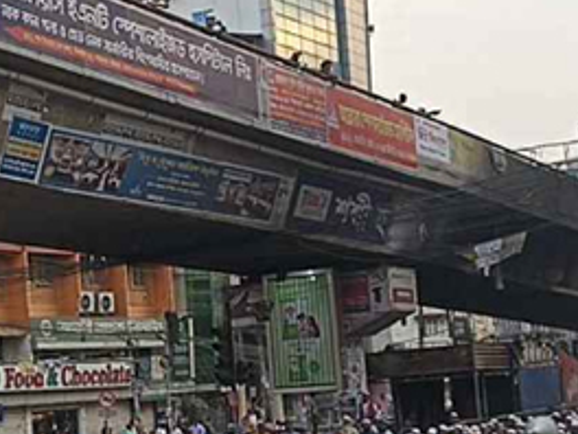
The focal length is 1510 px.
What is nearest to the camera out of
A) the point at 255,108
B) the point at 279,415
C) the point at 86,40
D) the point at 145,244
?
the point at 86,40

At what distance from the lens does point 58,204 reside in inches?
996

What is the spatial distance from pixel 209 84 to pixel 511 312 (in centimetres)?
3084

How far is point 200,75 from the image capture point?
24874 millimetres

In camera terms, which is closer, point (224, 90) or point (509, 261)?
point (224, 90)

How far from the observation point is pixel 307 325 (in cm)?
3621

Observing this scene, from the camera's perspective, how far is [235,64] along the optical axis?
2605 centimetres

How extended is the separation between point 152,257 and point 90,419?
72.4 feet

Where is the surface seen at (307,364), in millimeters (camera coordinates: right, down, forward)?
(447, 3553, 36315)

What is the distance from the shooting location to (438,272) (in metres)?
42.5

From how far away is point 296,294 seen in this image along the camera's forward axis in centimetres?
3641

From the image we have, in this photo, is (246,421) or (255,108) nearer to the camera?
(255,108)

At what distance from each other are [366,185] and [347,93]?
11.7 feet

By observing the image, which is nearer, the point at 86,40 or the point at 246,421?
the point at 86,40

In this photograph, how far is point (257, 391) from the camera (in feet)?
122

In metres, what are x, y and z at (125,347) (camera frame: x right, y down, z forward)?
(-5.99, 4.79, 55.50)

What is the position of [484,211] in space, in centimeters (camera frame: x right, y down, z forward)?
(474, -13, 3661)

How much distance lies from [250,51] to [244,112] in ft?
4.02

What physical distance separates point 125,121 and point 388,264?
1329cm

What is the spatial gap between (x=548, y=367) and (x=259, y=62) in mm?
26617

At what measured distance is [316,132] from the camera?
28.5 meters

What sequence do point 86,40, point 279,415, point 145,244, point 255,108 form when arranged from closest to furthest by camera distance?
point 86,40 → point 255,108 → point 145,244 → point 279,415

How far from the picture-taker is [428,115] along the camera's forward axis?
33.3m
